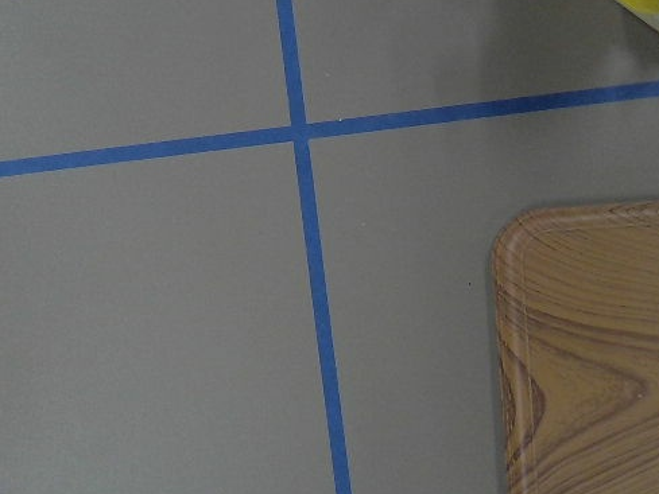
camera range to point x=297, y=150: 41.3 centimeters
camera range to point x=433, y=368: 42.1 centimeters
camera range to point x=468, y=334: 42.0 centimeters
camera range to point x=324, y=357: 41.8 centimeters
camera range to point x=496, y=334: 41.9 centimeters
camera range to point x=15, y=242: 40.8 centimeters
point x=324, y=357 → point x=15, y=242 length: 22.1 centimeters
